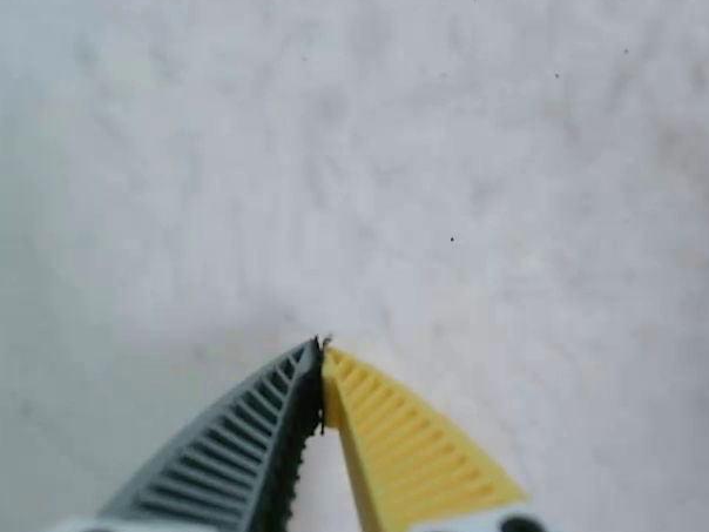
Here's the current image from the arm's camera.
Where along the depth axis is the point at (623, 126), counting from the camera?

The depth of the point at (623, 126) is 0.163 metres.

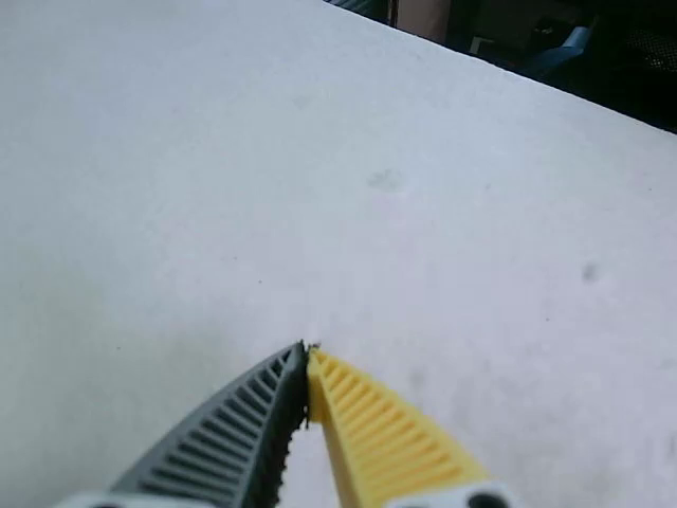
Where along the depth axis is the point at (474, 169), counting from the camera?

The depth of the point at (474, 169) is 0.326 metres.

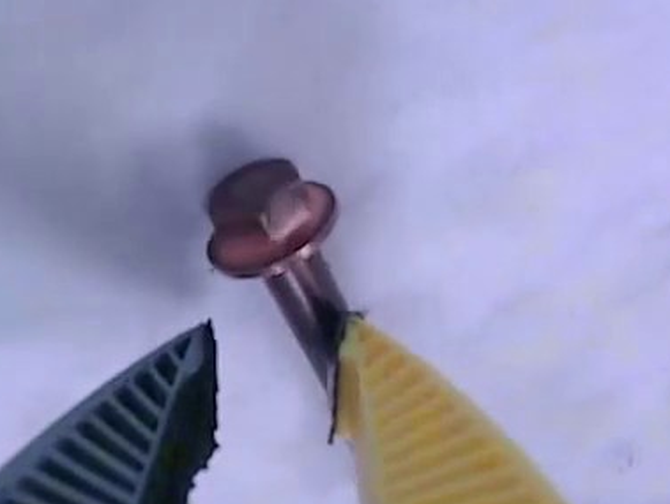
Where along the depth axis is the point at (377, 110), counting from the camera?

The depth of the point at (377, 110) is 0.141 metres.

